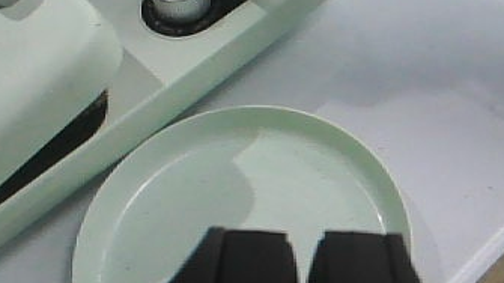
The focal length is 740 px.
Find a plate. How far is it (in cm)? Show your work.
Pixel: (264, 169)
Opposite edges: (75, 254), (373, 156)
Size in the image = sqrt((373 - 75)^2 + (254 - 156)^2) = 314 px
True size: about 17.4 cm
Distance = focal length * true size / size in the image = 740 * 17.4 / 314 = 41.0 cm
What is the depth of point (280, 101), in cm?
47.7
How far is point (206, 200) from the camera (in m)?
0.431
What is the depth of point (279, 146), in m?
0.449
